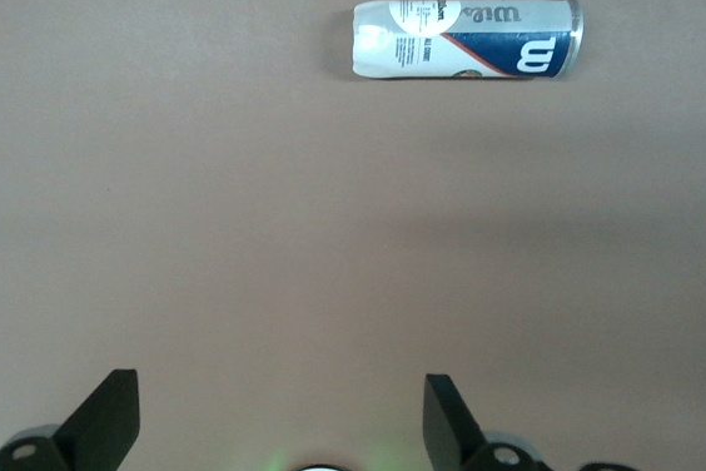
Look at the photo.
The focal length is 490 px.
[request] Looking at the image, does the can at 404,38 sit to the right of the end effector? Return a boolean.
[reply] True
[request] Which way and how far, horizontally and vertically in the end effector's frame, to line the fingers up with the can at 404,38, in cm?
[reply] Move the gripper 9.9 cm right and 20.9 cm up.
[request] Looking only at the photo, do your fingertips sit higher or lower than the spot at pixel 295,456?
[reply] The fingertips are higher in the photo.
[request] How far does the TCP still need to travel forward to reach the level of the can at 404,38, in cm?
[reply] Around 32.5 cm to go.
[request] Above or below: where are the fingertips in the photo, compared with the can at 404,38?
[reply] In the photo, the fingertips are below the can at 404,38.
